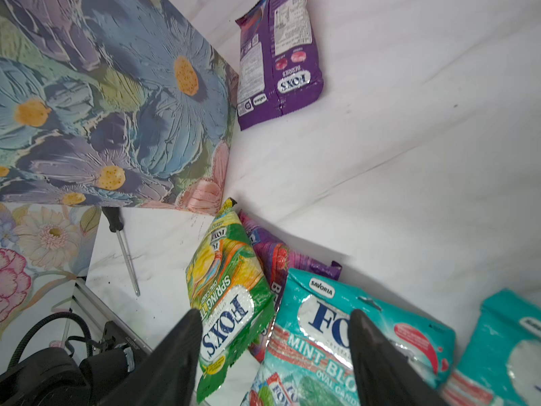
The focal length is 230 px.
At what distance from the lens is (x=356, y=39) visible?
0.251 meters

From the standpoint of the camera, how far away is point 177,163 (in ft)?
0.842

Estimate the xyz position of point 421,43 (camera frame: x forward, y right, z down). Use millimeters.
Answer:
(213, 147, -146)

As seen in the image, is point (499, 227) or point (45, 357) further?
point (45, 357)

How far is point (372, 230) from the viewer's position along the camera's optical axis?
0.218 metres

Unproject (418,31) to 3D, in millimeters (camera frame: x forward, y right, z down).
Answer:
(216, 147, -159)

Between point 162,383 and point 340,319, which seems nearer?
point 162,383

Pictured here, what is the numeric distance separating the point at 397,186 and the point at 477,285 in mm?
91

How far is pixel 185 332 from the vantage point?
0.084 meters

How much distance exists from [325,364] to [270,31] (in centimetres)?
34.6

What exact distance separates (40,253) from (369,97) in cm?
73.8

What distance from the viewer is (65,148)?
0.181 m

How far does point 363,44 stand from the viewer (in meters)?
0.245

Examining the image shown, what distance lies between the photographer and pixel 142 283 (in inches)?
16.72

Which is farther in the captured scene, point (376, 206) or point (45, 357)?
point (45, 357)

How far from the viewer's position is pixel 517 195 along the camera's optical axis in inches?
6.51

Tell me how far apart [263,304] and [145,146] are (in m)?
0.183

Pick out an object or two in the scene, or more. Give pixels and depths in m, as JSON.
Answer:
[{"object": "purple pouch", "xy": [294, 261], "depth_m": 0.231}, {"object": "green pouch", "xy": [224, 277], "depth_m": 0.246}]
